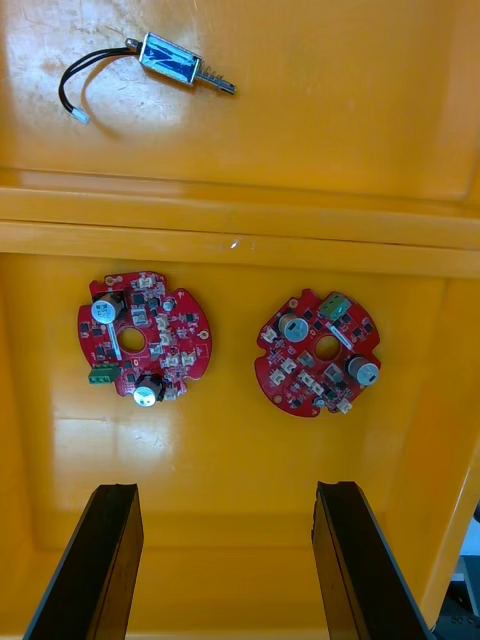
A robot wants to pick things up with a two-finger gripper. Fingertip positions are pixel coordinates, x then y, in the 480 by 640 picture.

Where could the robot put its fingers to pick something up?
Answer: [[243, 366], [357, 301]]

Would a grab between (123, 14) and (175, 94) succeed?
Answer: No

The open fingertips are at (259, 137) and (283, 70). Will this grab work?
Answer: No

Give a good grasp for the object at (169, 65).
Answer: [[180, 107], [201, 35]]

